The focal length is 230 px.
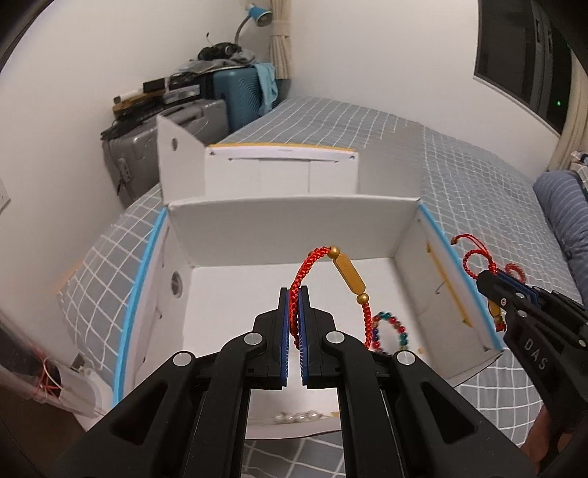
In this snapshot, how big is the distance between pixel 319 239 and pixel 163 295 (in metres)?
0.21

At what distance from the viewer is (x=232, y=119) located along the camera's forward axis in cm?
80.2

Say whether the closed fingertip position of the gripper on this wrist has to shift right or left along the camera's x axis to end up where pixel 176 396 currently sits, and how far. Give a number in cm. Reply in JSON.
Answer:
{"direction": "left", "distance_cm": 3.1}

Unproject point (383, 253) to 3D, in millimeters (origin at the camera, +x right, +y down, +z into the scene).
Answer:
(146, 20, 345)

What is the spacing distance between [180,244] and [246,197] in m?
0.11

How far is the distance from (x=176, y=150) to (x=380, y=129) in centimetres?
85.7

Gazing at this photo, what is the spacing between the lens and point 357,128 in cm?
83.5

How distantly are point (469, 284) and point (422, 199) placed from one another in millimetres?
396

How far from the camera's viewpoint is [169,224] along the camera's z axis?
23.6cm

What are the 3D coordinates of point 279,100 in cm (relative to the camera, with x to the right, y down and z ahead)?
(-7.4, -80.2, 110.3)

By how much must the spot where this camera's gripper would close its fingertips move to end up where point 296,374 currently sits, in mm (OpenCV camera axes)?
(5, 115, 93)

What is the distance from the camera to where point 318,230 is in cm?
29.3

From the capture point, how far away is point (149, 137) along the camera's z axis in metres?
0.49

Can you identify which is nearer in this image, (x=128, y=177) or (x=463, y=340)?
(x=463, y=340)

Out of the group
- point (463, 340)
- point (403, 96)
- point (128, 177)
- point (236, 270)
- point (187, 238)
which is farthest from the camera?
point (403, 96)

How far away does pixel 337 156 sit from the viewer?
0.47 metres

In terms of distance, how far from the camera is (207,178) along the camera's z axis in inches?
17.26

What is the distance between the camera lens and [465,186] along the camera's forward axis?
0.61 metres

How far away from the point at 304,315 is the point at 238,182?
407mm

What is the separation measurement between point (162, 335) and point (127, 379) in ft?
0.26

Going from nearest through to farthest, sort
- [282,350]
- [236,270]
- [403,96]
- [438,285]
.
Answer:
[282,350], [438,285], [236,270], [403,96]

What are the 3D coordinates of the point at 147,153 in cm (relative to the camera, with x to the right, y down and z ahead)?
(-40.5, -24.6, 50.2)

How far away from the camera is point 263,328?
0.09 meters

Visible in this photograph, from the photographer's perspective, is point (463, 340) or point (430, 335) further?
point (430, 335)

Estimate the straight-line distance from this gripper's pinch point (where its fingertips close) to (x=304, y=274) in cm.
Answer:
1.8

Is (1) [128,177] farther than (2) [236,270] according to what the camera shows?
Yes

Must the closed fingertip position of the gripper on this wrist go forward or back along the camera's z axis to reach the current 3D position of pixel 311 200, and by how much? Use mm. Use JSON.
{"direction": "forward", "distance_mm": 126}
